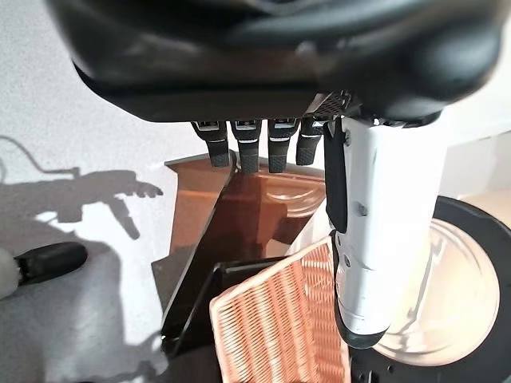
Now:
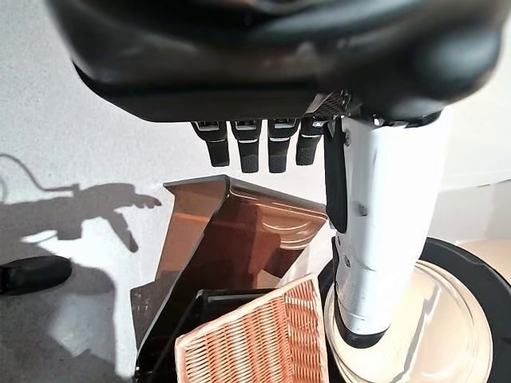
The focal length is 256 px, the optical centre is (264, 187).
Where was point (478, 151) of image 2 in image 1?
[478, 101]
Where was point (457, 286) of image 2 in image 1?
[462, 238]
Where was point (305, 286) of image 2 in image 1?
[320, 249]
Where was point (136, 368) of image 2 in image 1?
[162, 337]
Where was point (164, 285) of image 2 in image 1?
[179, 259]
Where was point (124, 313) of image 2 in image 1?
[144, 289]
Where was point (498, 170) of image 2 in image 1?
[498, 120]
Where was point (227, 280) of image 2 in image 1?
[239, 251]
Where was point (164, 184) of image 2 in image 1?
[166, 163]
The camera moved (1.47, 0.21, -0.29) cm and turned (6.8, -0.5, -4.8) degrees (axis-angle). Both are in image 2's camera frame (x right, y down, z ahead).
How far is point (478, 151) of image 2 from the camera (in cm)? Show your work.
Match in image 1: (478, 101)
Lens distortion: small
Corrected for the turn = (478, 101) rotated by (-6.8, 0.5, 4.8) degrees = (481, 151)
Parallax in x = 481 − 478 = 3 px, too small to triangulate
Depth ≈ 148.3 cm
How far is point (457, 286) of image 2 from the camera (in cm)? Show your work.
Match in image 1: (462, 238)
Lens distortion: small
Corrected for the turn = (462, 238) rotated by (-6.8, 0.5, 4.8) degrees = (466, 288)
Parallax in x = 466 − 457 = 9 px, too small to triangulate
Depth ≈ 43.6 cm
